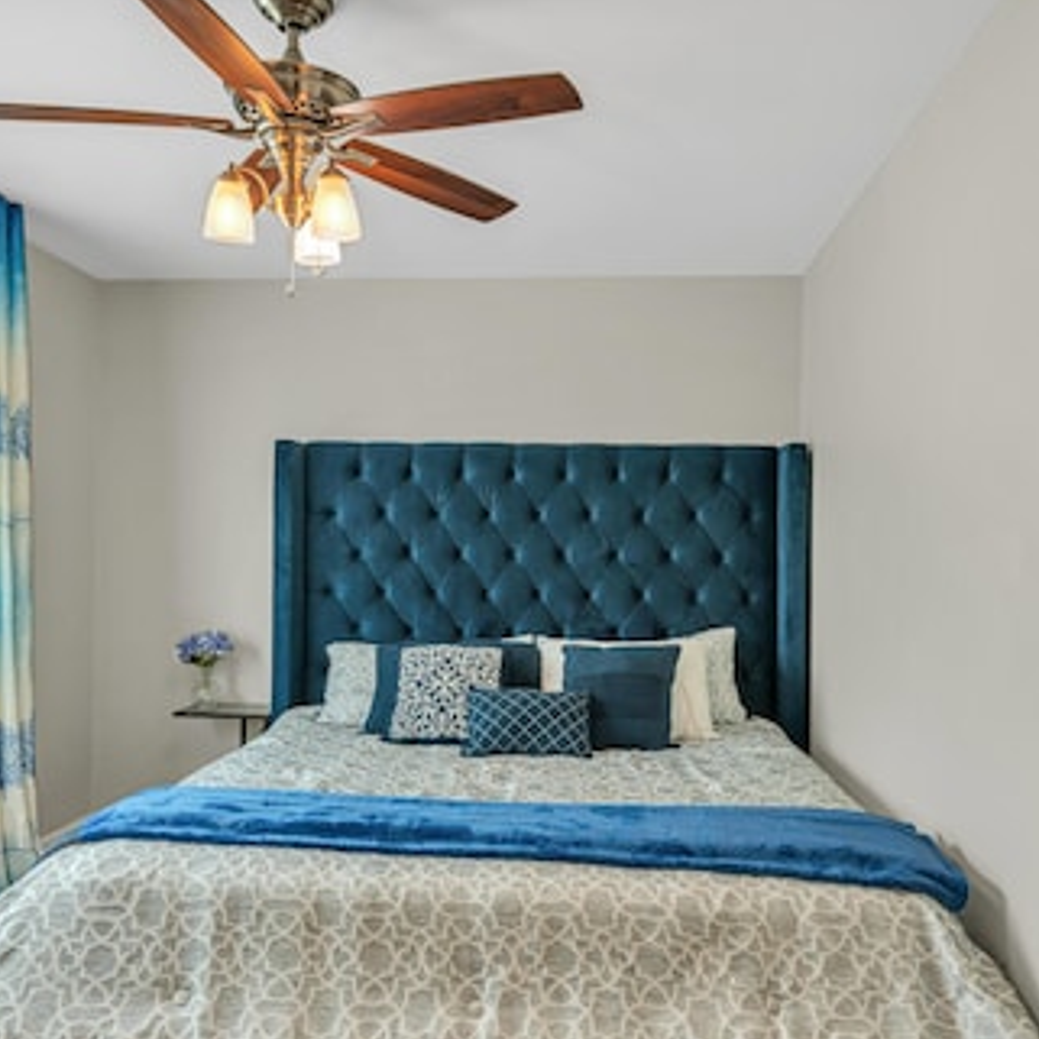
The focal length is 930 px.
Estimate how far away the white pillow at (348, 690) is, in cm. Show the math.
Opposite edges: (353, 640), (345, 728)
Physical size ≈ 33.3 cm
Size in the image = √((353 - 345)² + (728 - 640)²) = 88 px
Distance = focal length × physical size / size in the image = 930 × 33.3 / 88 = 351.9 cm
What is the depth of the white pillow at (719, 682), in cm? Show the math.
Opposite edges: (709, 627), (723, 726)
Physical size ≈ 38.2 cm
Size in the image = √((723 - 709)² + (726 - 627)²) = 100 px
Distance = focal length × physical size / size in the image = 930 × 38.2 / 100 = 355.3 cm
